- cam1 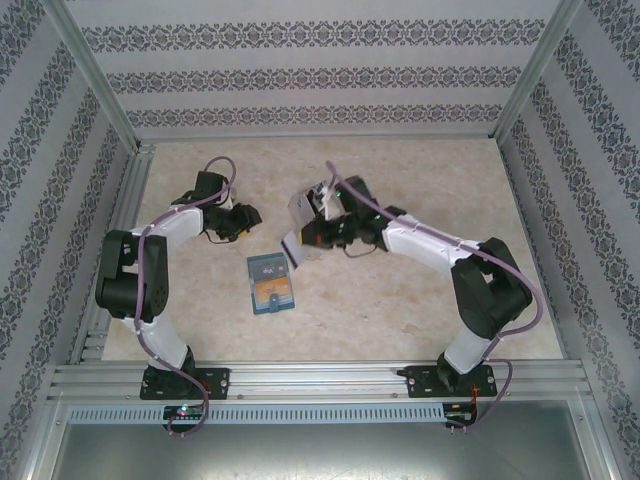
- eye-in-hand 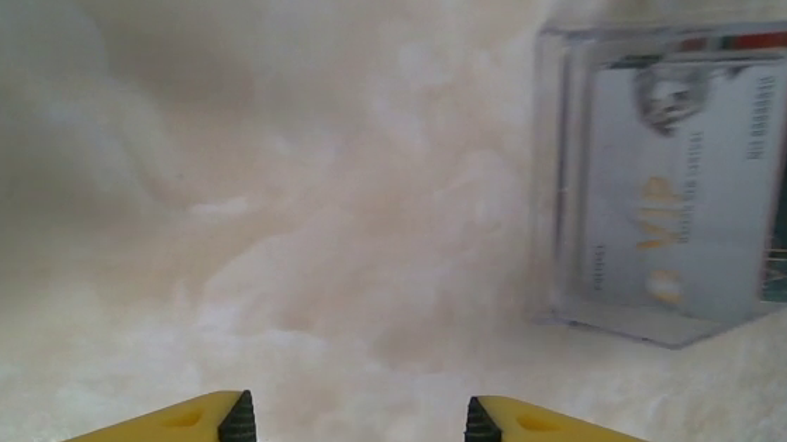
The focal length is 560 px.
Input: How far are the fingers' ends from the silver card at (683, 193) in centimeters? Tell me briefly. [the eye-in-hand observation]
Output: The silver card at (683, 193) is 14.8 centimetres away.
